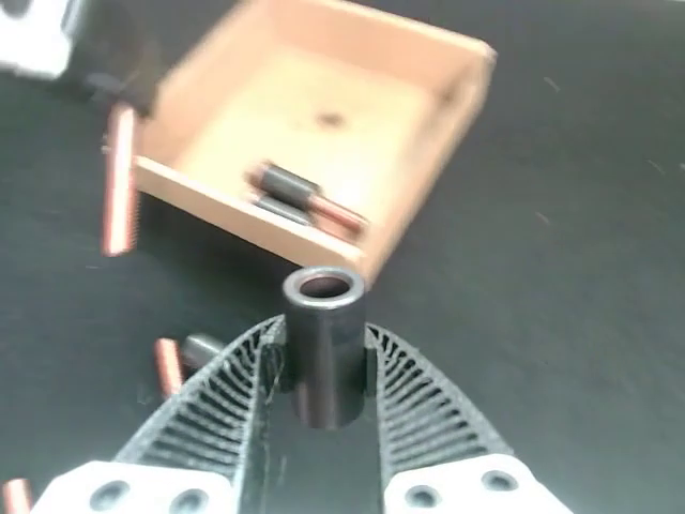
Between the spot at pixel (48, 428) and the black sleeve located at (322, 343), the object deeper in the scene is the spot at pixel (48, 428).
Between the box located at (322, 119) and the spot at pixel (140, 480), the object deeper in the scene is the box located at (322, 119).
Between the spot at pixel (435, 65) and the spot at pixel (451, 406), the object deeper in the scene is the spot at pixel (435, 65).
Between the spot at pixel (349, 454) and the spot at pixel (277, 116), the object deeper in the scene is the spot at pixel (277, 116).
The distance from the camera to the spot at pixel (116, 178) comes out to 0.177 m.
